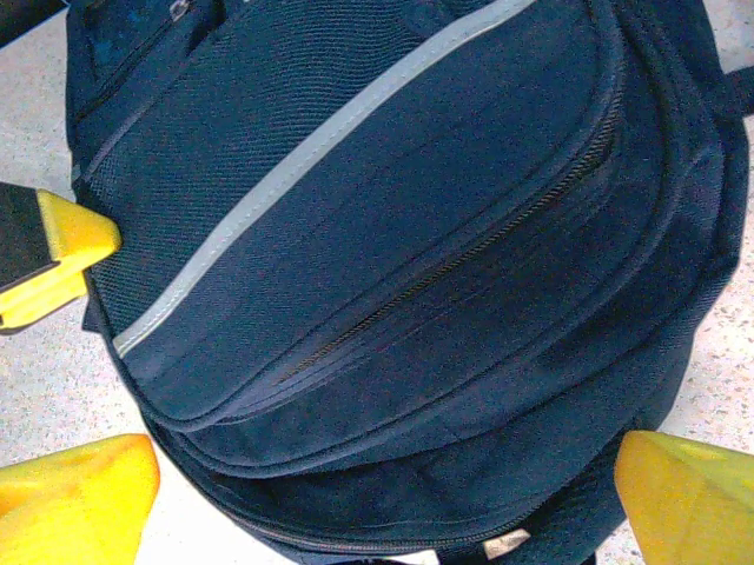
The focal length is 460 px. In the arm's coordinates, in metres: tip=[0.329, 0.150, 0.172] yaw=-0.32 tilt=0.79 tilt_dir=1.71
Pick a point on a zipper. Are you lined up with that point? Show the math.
Zipper: pixel (126, 67)
Going straight down, the gripper lands at: (478, 431)
Offset right in the image ≈ -0.190 m
Offset up in the image ≈ 0.202 m
Image right, in the arm's axes = (cos(yaw), sin(yaw)) = (cos(-0.32), sin(-0.32)) = (0.949, -0.315)
Image up, in the arm's axes = (-sin(yaw), cos(yaw)) = (0.315, 0.949)
Move = offset right × image right + offset up × image up = -0.190 × (0.949, -0.315) + 0.202 × (0.315, 0.949) = (-0.117, 0.252) m
Goal = tip + move = (0.329, 0.150) + (-0.117, 0.252) = (0.212, 0.402) m
Length of the move = √((-0.117)² + 0.252²) = 0.278 m
Lined up (within 0.02 m)? 0.278 ≥ 0.02, so no
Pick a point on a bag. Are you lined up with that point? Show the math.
Bag: pixel (428, 256)
Going straight down, the gripper lands at: (478, 431)
Offset right in the image ≈ -0.005 m
Offset up in the image ≈ 0.055 m
Image right, in the arm's axes = (cos(yaw), sin(yaw)) = (cos(-0.32), sin(-0.32)) = (0.949, -0.315)
Image up, in the arm's axes = (-sin(yaw), cos(yaw)) = (0.315, 0.949)
Move = offset right × image right + offset up × image up = -0.005 × (0.949, -0.315) + 0.055 × (0.315, 0.949) = (0.013, 0.054) m
Goal = tip + move = (0.329, 0.150) + (0.013, 0.054) = (0.342, 0.204) m
Length of the move = √(0.013² + 0.054²) = 0.056 m
Lined up (within 0.02 m)? 0.056 ≥ 0.02, so no
